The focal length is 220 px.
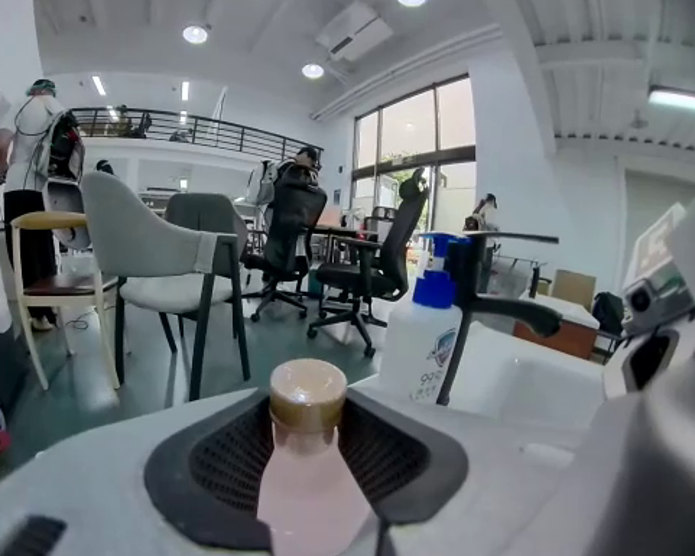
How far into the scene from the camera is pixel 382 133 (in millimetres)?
5347

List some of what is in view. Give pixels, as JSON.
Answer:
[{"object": "bottle", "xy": [308, 483]}]

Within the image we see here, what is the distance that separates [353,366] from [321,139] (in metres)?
7.323

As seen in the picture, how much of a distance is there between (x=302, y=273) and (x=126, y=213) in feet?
4.496

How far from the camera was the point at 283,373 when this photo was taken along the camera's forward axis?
0.293ft

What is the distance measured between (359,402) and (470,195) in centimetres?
483.6

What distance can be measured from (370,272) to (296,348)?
0.607 metres

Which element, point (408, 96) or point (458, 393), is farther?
point (408, 96)

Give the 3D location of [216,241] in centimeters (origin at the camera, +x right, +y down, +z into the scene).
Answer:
(-35.7, -10.3, 52.5)

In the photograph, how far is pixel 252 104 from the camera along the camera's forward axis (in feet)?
15.101

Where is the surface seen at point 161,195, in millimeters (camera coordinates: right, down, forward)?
(-4413, -2085, 3918)

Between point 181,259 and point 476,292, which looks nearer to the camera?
point 476,292

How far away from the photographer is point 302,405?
7.5cm

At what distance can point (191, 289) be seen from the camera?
571 mm

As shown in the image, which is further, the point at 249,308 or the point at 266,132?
the point at 266,132

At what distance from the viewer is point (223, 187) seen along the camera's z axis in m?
4.866

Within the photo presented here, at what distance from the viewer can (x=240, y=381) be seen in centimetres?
81.8

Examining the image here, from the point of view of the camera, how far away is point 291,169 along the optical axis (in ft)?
4.682
